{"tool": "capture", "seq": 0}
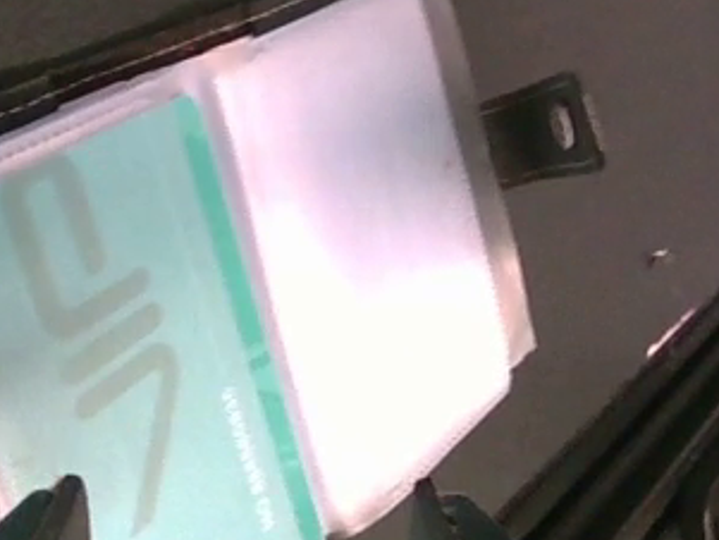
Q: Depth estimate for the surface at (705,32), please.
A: Approximately 35.7 centimetres
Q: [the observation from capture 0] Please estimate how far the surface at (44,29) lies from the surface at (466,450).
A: Approximately 14.7 centimetres
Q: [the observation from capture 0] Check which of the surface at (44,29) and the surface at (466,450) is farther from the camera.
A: The surface at (466,450)
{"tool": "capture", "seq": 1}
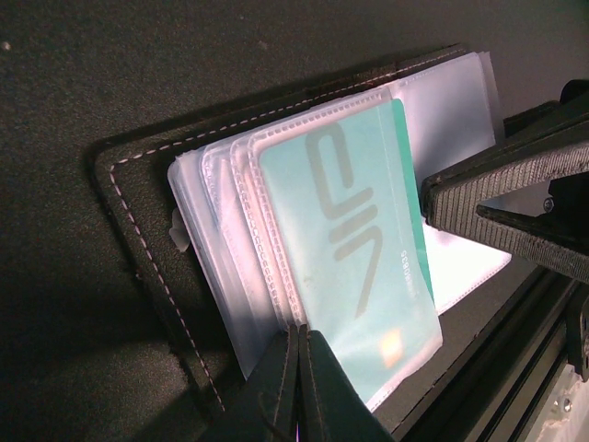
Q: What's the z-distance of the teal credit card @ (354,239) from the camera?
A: Approximately 10.3 centimetres
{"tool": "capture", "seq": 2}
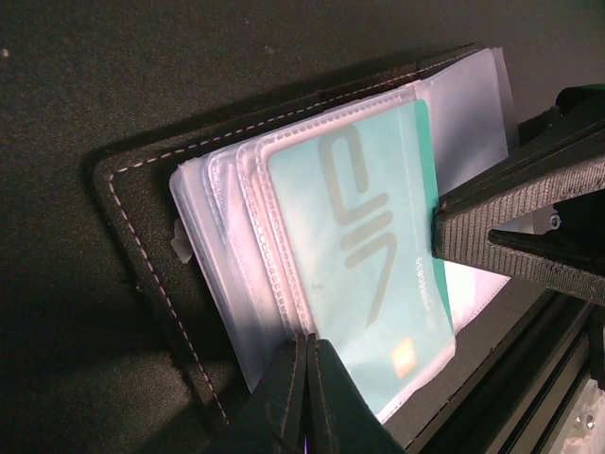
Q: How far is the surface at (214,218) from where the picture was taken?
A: Approximately 7.7 centimetres
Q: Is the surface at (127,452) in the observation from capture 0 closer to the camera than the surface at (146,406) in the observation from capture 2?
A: No
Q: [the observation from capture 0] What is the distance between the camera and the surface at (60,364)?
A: Approximately 12.4 centimetres
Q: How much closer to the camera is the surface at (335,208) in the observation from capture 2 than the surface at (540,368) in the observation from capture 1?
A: 14.9 centimetres
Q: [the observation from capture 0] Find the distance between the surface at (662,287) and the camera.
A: Approximately 33.1 centimetres
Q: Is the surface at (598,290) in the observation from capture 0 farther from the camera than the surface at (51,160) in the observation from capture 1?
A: Yes
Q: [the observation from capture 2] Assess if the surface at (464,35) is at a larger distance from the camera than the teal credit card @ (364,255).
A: Yes
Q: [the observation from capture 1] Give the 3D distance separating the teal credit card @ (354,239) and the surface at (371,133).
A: Approximately 3.0 centimetres
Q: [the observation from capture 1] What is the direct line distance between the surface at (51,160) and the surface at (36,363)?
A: Approximately 3.9 centimetres
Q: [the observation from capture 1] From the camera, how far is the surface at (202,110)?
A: Approximately 8.8 centimetres
